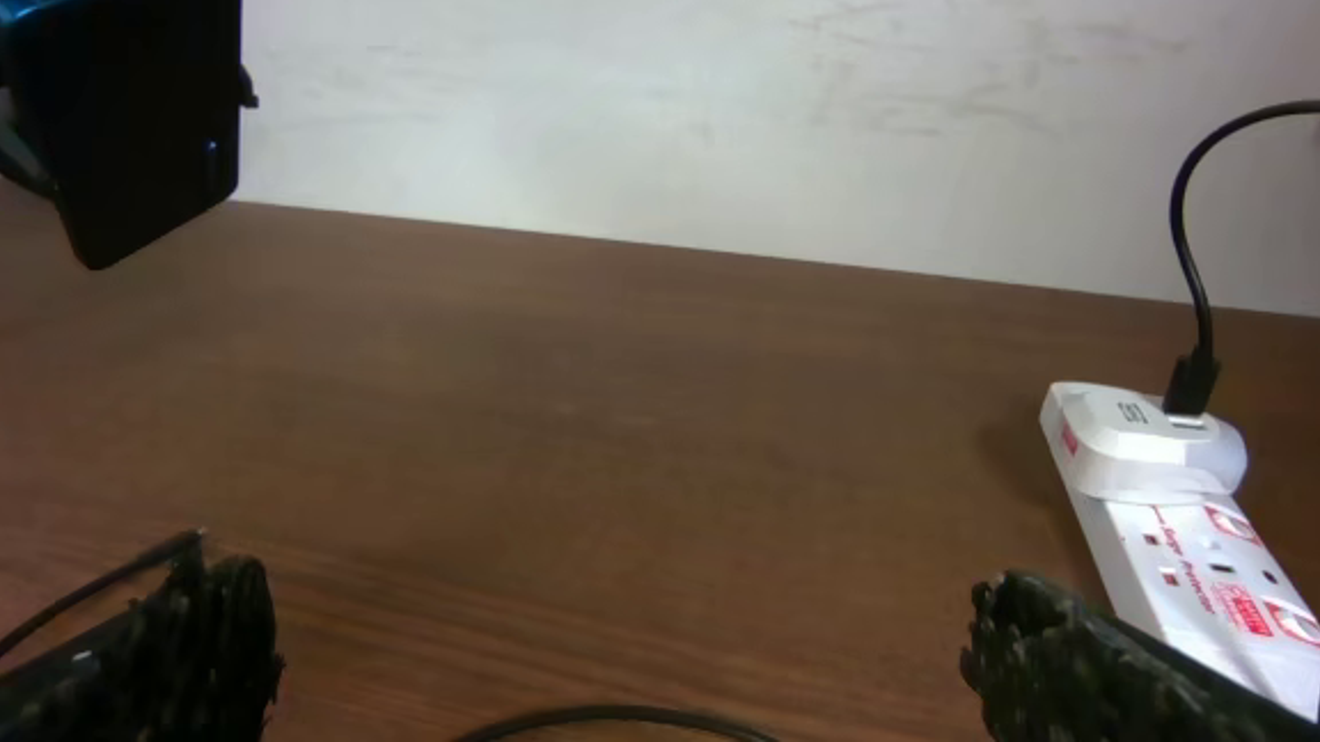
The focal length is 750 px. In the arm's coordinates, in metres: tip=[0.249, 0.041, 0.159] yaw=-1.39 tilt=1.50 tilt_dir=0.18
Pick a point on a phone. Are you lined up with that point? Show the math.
Phone: pixel (115, 40)
Going straight down, the gripper lands: below the picture
Gap right in the picture ≈ -0.161 m
Gap up in the picture ≈ 0.172 m
Picture right, in the arm's axes = (cos(yaw), sin(yaw)) = (cos(-1.39), sin(-1.39)) = (0.180, -0.984)
Picture up, in the arm's axes = (-sin(yaw), cos(yaw)) = (0.984, 0.180)
Move = gap right × picture right + gap up × picture up = -0.161 × (0.180, -0.984) + 0.172 × (0.984, 0.180) = (0.140, 0.189) m
Target = tip + move = (0.249, 0.041) + (0.140, 0.189) = (0.389, 0.230) m
Distance to move = √(0.140² + 0.189²) = 0.235 m
Lined up (within 0.02 m)? 0.235 ≥ 0.02, so no
